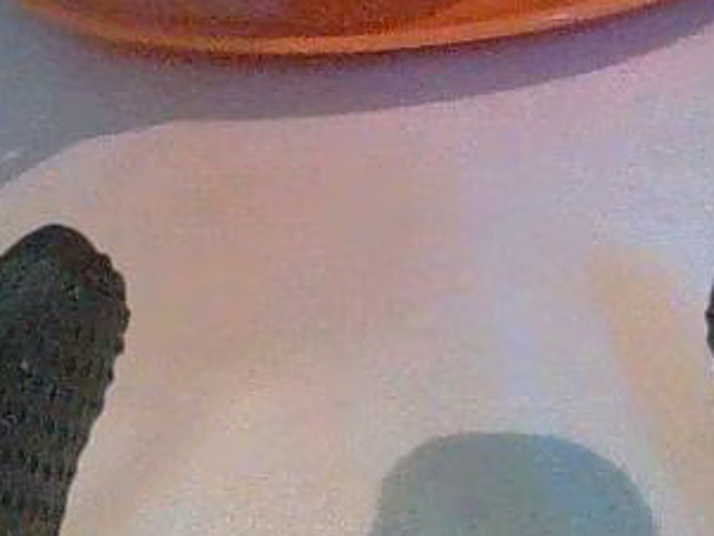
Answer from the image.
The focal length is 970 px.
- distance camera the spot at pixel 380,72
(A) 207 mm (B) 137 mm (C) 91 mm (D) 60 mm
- A
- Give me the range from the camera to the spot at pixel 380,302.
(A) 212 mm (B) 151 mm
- B
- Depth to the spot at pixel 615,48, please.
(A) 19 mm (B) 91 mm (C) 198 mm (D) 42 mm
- C
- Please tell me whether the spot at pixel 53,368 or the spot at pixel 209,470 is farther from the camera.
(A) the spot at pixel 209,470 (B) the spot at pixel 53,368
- A
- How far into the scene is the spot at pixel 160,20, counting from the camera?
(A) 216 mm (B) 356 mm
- A
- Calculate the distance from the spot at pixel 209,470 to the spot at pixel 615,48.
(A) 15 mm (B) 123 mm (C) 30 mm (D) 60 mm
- B
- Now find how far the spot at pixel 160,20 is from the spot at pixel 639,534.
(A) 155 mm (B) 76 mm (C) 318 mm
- A
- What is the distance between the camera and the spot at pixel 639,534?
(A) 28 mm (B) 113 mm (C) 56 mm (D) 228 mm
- B
